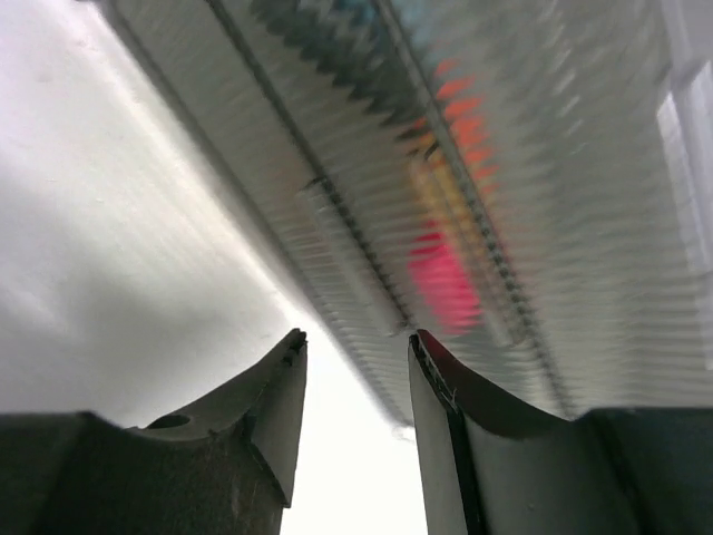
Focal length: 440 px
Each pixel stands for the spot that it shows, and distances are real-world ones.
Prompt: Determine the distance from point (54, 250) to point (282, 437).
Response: 0.105 meters

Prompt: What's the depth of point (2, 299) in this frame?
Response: 0.134 meters

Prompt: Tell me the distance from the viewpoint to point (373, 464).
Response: 0.246 meters

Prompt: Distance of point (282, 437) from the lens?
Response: 0.099 meters

